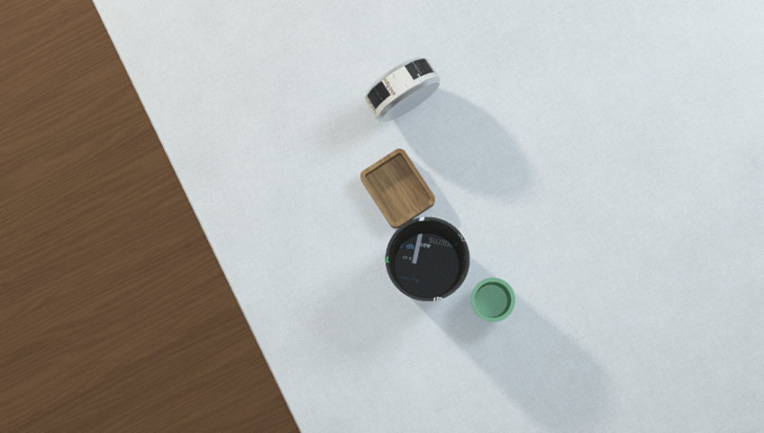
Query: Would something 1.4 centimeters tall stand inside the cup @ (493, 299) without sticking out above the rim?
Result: yes
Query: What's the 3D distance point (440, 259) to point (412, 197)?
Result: 7.9 centimeters
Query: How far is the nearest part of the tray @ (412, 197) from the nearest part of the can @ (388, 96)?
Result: 3.4 centimeters
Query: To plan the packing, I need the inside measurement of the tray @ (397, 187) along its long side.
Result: 6.6 centimeters
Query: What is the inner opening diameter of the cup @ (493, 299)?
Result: 4.0 centimeters
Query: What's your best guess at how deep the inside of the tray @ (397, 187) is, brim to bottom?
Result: 1.5 centimeters
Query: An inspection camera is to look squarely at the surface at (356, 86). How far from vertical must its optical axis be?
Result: 0 degrees
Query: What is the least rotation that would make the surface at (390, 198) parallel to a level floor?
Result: 0 degrees
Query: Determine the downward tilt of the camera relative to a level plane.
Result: 83 degrees
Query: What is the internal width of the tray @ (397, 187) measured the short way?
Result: 5.0 centimeters
